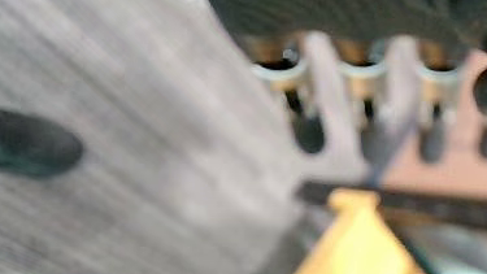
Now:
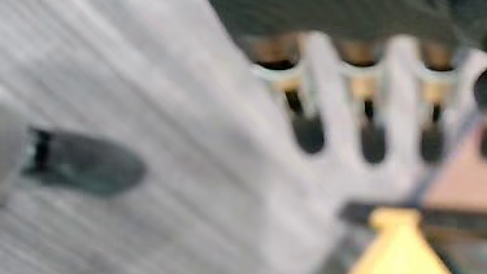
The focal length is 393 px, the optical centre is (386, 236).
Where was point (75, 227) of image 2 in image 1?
[9, 212]
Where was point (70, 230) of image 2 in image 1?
[3, 215]
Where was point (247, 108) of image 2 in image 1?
[195, 81]
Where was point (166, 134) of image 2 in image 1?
[106, 109]
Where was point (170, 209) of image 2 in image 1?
[115, 190]
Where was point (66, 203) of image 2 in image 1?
out of view
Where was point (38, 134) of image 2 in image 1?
out of view
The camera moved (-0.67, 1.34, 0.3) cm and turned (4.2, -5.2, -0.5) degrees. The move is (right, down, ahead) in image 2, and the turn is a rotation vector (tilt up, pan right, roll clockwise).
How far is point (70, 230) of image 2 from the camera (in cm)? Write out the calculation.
In image 1: (3, 215)
Lens distortion: small
Corrected for the turn = (3, 215) rotated by (-4.2, 5.2, 0.5) degrees = (68, 241)
Shift in y = 241 - 230 = 11 px
Pixels from centre = 241 - 236 = 5 px
Depth = (focal length × move down - pixels from centre × move ahead) / shift = (393 × 1.34 - 5 × 0.3) / 11 = (526.62 - 1.5) / 11 = 525.12 / 11 = 47.7 cm
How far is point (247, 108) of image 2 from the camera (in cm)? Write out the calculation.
In image 1: (195, 81)
Lens distortion: small
Corrected for the turn = (195, 81) rotated by (-4.2, 5.2, 0.5) degrees = (243, 117)
Shift in y = 117 - 108 = 9 px, too small to triangulate
Estimated depth ≈ 58.6 cm
